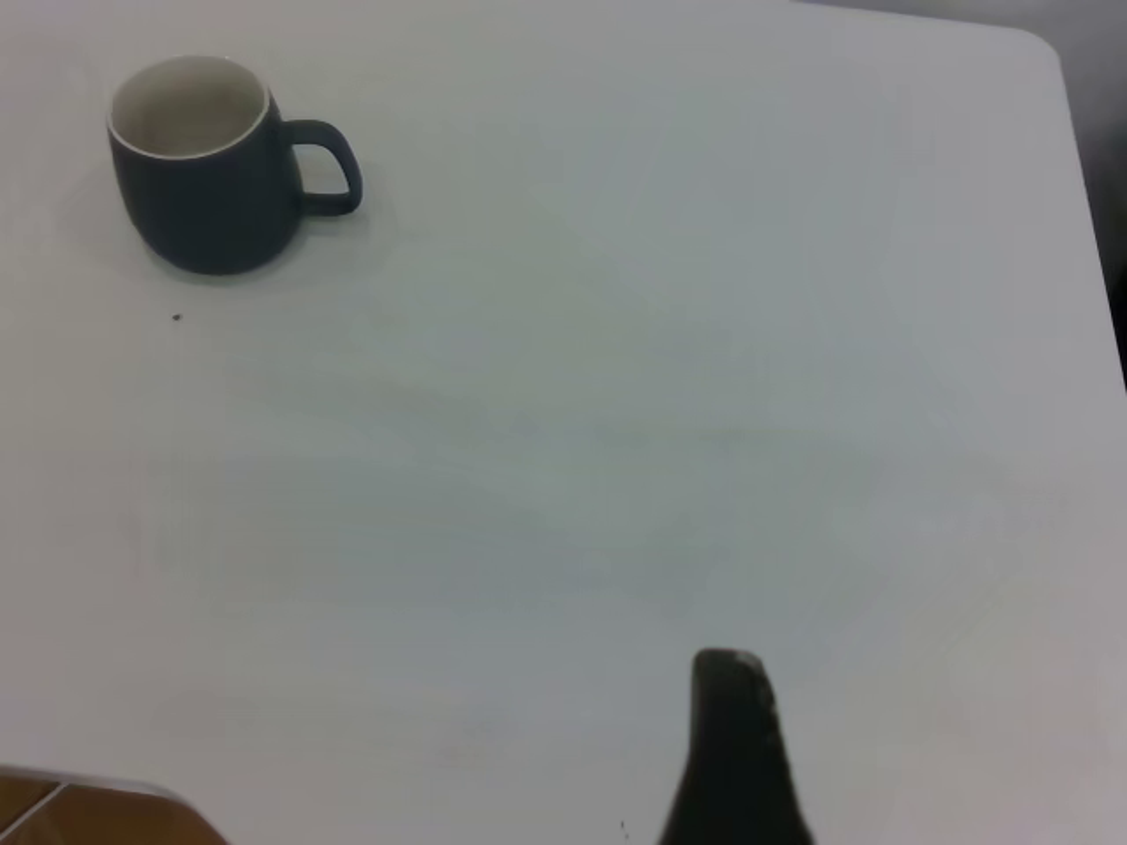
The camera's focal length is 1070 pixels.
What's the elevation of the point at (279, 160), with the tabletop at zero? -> 0.063 m
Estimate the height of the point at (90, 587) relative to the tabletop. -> 0.000 m
